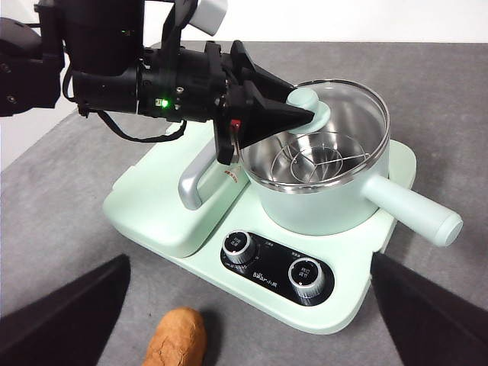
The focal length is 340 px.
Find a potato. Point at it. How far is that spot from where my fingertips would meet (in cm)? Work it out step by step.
Where the fingertips would meet: at (252, 264), depth ≈ 12.3 cm
Potato: at (176, 338), depth ≈ 35.9 cm
Forward = object depth - fingertip depth = 35.9 - 12.3 = 23.6 cm
Right of the fingertips ≈ -7.8 cm
Down from the fingertips ≈ 13.4 cm
Distance = √(forward² + right² + down²) = √(23.6² + (-7.8)² + 13.4²) = 28.2 cm
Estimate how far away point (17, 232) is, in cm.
62.9
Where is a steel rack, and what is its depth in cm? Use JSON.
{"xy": [313, 163], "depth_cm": 40.0}
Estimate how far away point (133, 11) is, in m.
0.259
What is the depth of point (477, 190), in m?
0.418
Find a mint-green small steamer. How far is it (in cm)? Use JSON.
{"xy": [320, 207], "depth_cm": 33.8}
